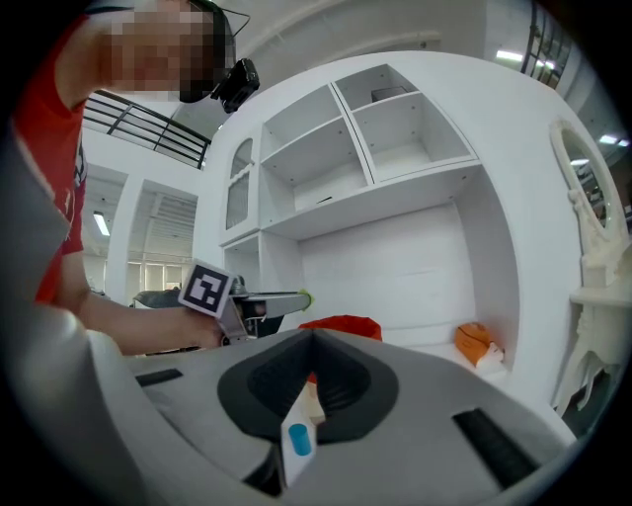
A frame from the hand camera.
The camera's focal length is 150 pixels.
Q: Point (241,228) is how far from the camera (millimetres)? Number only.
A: 527
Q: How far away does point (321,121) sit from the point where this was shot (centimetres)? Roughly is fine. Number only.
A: 62
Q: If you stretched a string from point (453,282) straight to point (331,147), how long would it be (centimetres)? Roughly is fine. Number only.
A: 64
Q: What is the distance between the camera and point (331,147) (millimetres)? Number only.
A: 510
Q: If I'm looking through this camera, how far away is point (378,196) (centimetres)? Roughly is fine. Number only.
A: 35
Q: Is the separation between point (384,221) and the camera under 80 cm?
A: Yes
